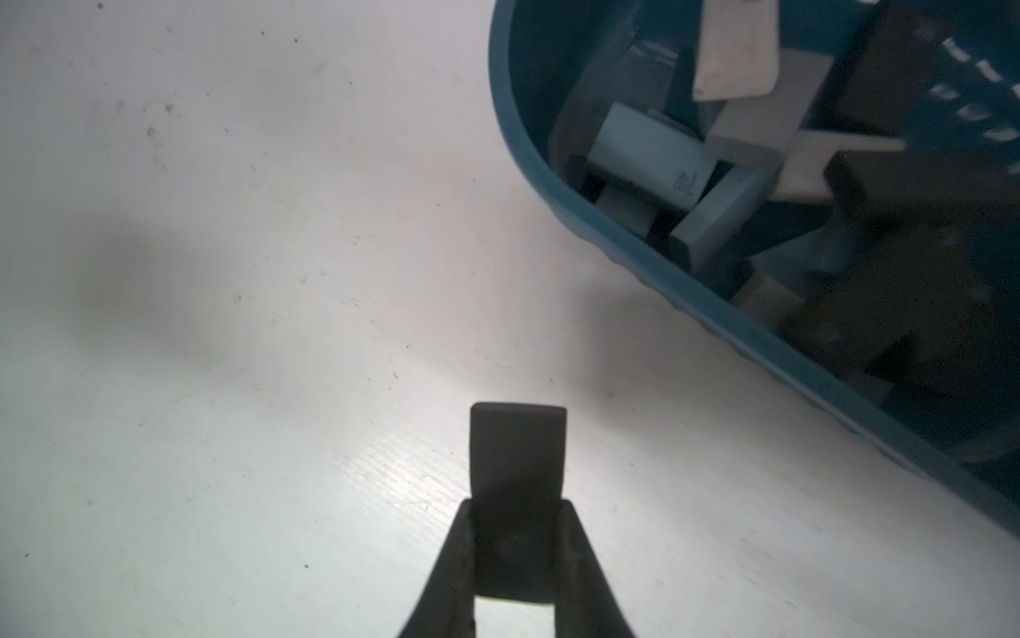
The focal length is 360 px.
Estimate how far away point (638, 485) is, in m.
0.155
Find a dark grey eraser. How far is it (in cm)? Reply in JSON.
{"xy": [749, 138], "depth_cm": 12.4}
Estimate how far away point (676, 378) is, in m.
0.155
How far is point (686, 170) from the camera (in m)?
0.137
